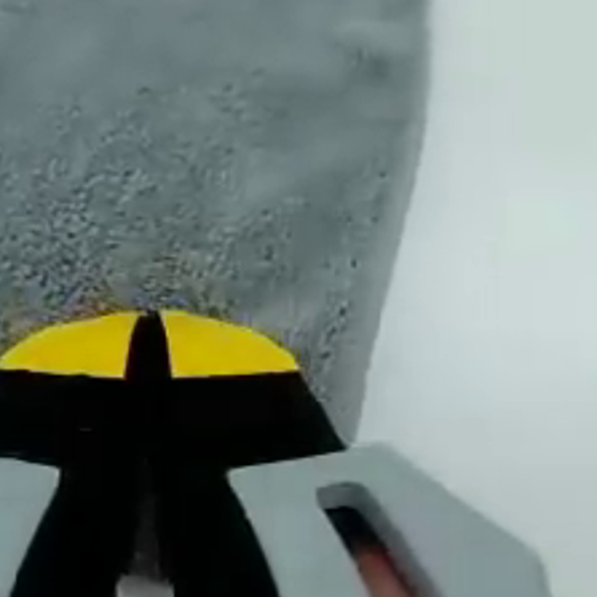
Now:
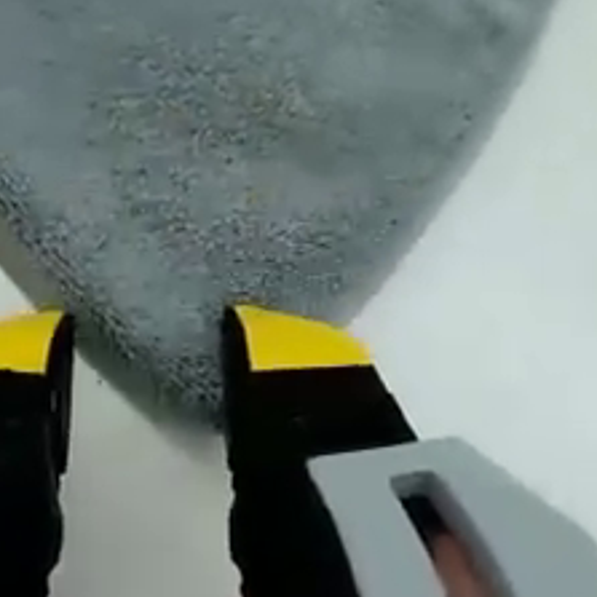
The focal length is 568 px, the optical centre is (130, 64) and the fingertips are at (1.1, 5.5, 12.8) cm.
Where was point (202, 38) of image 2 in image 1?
[66, 219]
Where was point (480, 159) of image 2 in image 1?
[411, 208]
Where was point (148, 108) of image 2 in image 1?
[38, 321]
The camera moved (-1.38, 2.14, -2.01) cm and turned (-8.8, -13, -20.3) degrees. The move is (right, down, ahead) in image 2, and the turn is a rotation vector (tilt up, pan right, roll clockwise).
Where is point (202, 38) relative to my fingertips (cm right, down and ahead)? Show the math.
In image 1: (66, 219)
Lens distortion: small
With the camera's turn undone = (66, 219) rotated by (8.8, 13, 20.3) degrees = (160, 121)
Disparity in y = 121 − 38 = 83 px
Pixels from centre = 121 − 64 = 57 px
Depth = (focal length × move down − pixels from centre × move ahead) ÷ disparity = (568 × 2.14 − 57 × (-2.01)) ÷ 83 = (1215.52 − (-114.57)) ÷ 83 = 1330.09 ÷ 83 = 16.0 cm
Right of the camera = (x − centre x) × depth ÷ focal length = (202 − 130) × 16.0 ÷ 568 = 2.0 cm
Down from the camera = (y − centre y) × depth ÷ focal length = (38 − 64) × 16.0 ÷ 568 = -0.7 cm
Offset = (right, down, depth) − fingertips = (2.0, -0.7, 16.0) − (1.1, 5.5, 12.8) = (0.9, -6.2, 3.2) cm
Is that point where the fingertips would close? no
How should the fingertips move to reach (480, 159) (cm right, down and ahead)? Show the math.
In image 1: (411, 208)
Lens distortion: too large to triangulate
Estimated depth ≈ 14.2 cm
Right of the camera ≈ 10.3 cm
Down from the camera ≈ 2.8 cm
Offset = (right, down, depth) − fingertips = (10.3, 2.8, 14.2) − (1.1, 5.5, 12.8) = (9.2, -2.7, 1.4) cm
Is that point where the fingertips would close? no
